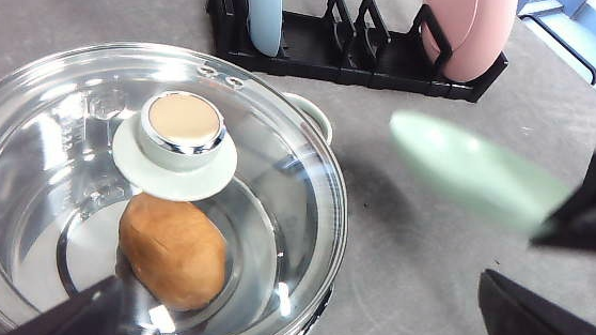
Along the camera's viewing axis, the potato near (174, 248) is 32.6 centimetres out.
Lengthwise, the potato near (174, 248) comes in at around 8.8 centimetres.
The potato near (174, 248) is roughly 6.2 centimetres across.
